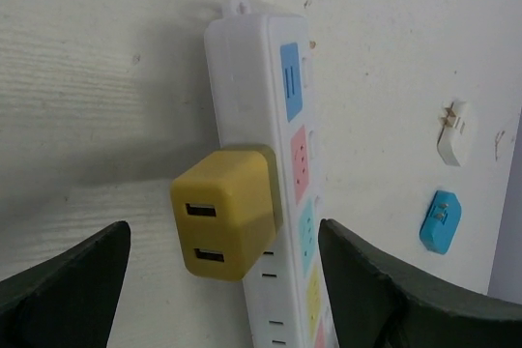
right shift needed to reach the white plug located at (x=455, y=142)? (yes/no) yes
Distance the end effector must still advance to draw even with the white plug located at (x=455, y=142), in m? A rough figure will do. Counting only the direction the gripper points, the white plug located at (x=455, y=142) is ahead of the jaw tips by 0.21 metres.
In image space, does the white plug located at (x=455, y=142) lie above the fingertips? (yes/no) Yes.
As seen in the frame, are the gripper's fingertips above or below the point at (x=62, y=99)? The gripper's fingertips appear below the point at (x=62, y=99) in the frame.
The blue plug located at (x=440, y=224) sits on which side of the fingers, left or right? To line up with the blue plug located at (x=440, y=224), the gripper must shift right.
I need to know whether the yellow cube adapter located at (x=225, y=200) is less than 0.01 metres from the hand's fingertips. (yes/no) no
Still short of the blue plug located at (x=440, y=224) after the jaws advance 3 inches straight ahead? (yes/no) yes
